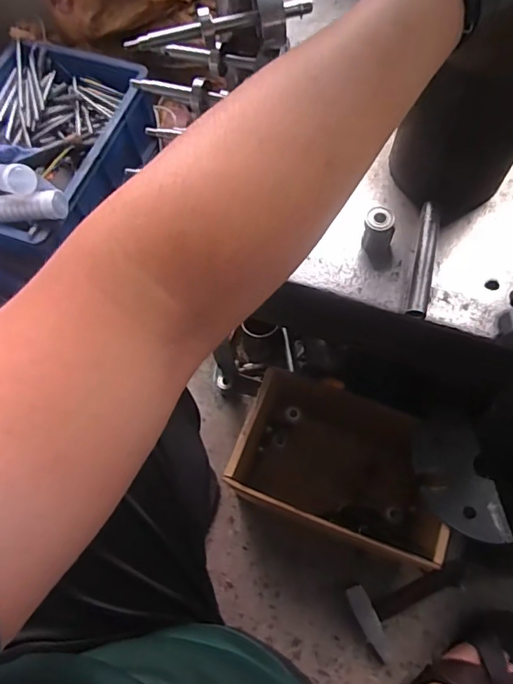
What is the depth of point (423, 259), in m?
0.51
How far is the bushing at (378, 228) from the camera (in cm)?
52.0
